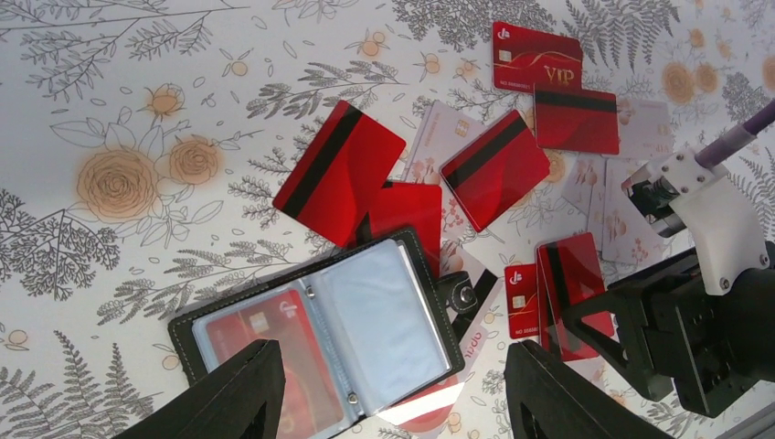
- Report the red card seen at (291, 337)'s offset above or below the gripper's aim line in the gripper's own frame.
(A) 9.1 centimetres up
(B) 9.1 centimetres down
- (B) 9.1 centimetres down
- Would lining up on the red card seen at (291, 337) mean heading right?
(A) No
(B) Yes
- (A) No
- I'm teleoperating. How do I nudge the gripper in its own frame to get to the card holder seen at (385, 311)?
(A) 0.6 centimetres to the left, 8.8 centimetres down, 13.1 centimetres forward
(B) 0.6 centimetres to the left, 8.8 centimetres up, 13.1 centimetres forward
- (A) 0.6 centimetres to the left, 8.8 centimetres down, 13.1 centimetres forward
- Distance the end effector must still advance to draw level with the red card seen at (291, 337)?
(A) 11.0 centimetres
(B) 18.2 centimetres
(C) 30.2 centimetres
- (A) 11.0 centimetres
